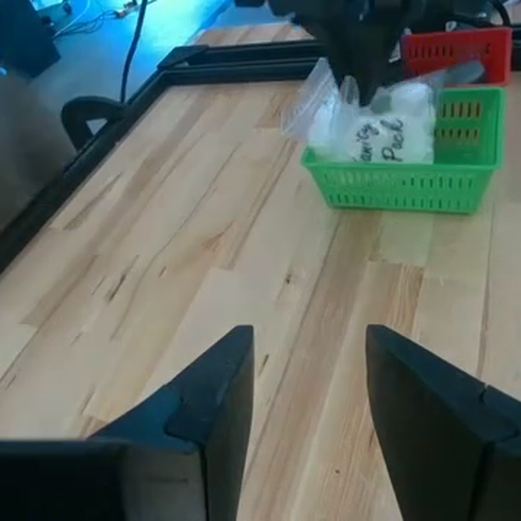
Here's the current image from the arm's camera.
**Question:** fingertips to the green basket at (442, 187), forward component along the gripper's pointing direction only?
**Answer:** 26.5 centimetres

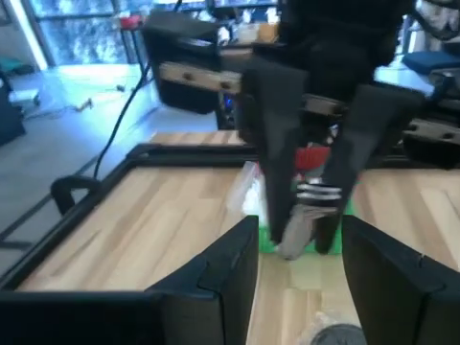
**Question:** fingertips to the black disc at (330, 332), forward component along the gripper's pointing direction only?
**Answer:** 15.6 centimetres

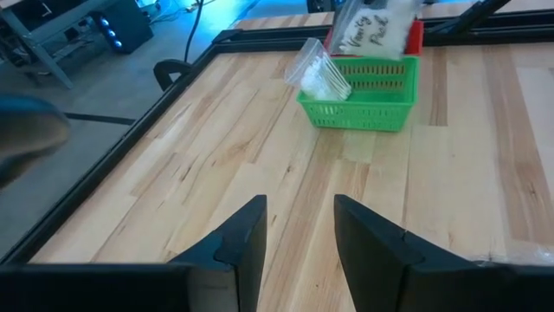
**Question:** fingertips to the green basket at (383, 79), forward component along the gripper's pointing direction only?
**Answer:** 35.2 centimetres

